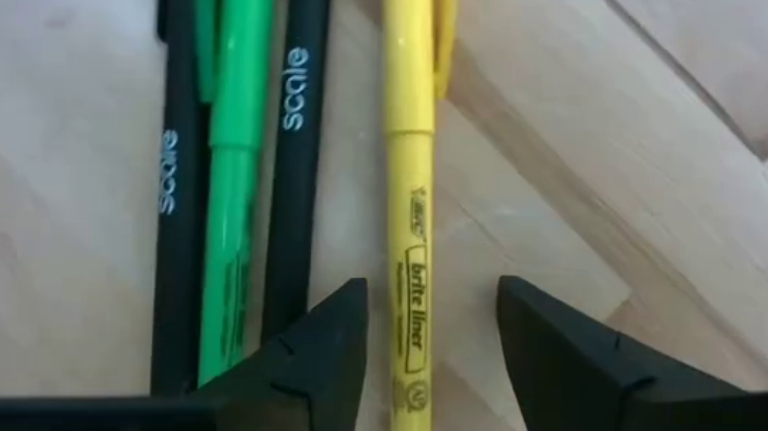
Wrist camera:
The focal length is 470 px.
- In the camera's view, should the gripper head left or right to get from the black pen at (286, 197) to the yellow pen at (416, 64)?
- right
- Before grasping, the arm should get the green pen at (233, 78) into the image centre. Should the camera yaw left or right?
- left
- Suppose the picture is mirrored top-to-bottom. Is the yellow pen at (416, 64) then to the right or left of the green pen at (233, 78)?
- right
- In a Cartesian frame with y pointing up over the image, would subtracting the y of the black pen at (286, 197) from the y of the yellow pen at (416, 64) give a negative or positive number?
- positive
